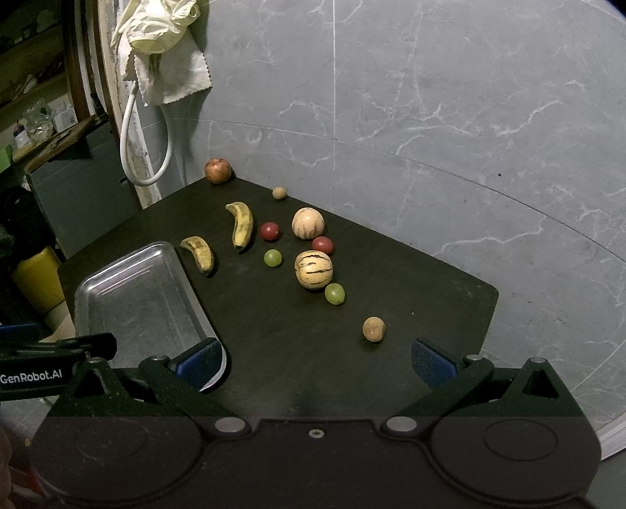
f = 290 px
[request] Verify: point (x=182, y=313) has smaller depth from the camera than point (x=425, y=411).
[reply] No
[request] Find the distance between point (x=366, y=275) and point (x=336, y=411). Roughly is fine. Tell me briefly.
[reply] Roughly 21cm in a straight line.
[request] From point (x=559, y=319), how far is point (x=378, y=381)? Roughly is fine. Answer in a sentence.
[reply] I'd say 33cm.
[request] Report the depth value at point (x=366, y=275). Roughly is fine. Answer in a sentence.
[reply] Point (x=366, y=275) sits about 43cm away.
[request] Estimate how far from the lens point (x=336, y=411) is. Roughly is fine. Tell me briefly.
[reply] Depth: 28cm.
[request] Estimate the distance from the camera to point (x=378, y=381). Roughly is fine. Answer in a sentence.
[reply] I'd estimate 31cm.
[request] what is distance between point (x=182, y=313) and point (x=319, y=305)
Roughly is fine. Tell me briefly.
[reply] About 19cm.
